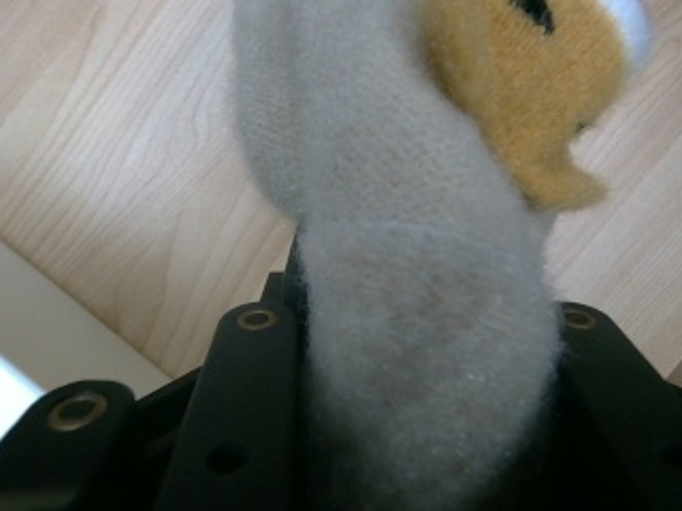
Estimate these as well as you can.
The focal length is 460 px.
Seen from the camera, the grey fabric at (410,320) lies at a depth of 0.065 m.
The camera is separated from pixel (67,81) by 0.241 m.
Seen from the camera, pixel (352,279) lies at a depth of 0.069 m.
